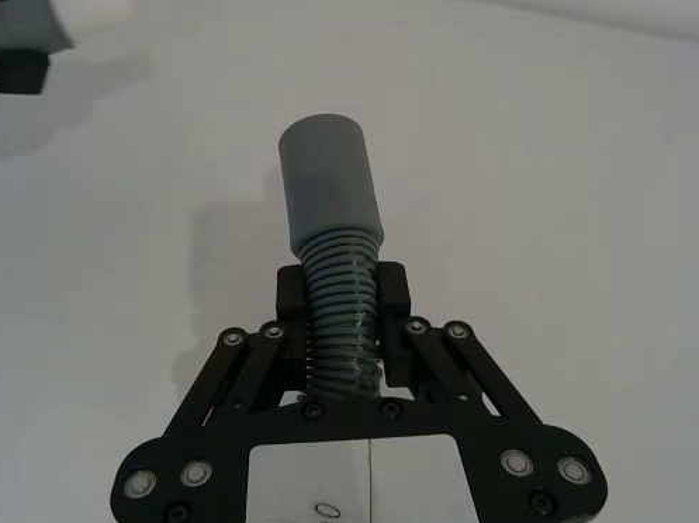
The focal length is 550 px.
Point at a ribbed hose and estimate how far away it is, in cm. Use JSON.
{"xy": [338, 257], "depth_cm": 16.5}
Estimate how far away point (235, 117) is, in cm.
31.0
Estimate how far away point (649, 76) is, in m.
0.335
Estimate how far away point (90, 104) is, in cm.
30.8
